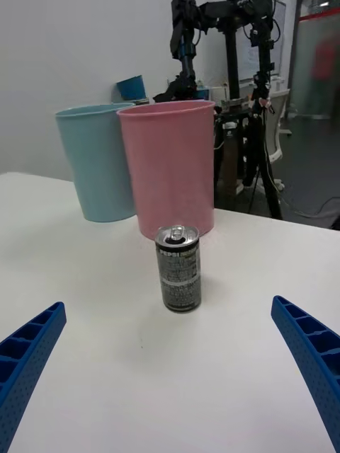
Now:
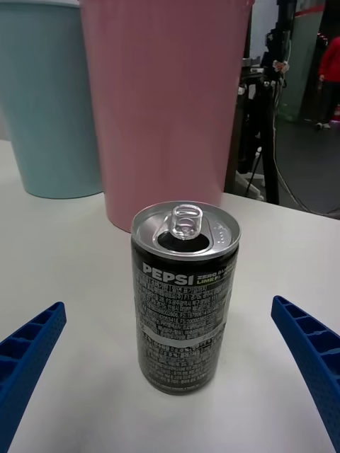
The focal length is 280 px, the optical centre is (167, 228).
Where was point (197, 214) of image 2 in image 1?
[181, 228]
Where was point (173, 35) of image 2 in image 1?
[170, 135]
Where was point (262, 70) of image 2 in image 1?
[252, 103]
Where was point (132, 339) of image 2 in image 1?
[159, 293]
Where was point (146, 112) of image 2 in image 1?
[159, 173]
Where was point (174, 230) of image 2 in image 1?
[172, 236]
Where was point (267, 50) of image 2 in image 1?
[256, 87]
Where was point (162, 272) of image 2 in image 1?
[167, 252]
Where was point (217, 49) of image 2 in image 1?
[195, 137]
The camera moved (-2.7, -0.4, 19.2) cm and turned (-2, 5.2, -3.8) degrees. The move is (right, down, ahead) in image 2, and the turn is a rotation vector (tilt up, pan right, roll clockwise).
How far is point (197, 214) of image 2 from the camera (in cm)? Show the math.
Match in image 1: (181, 228)
Lens distortion: small
Corrected for the turn = (181, 228) rotated by (2, -5.2, 3.8) degrees = (156, 218)
Parallax in x = 156 - 197 = -41 px
Pixels from centre = 156 - 167 = -11 px
Depth = (focal length · move right - pixels from centre · move ahead) / parallax = (280 · (-2.7) - (-11) · 19.2) / (-41) = (-756 - (-211.2)) / (-41) = -544.8 / (-41) = 13.3 cm
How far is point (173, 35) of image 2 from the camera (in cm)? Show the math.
Match in image 1: (170, 135)
Lens distortion: too large to triangulate
Depth ≈ 20.8 cm
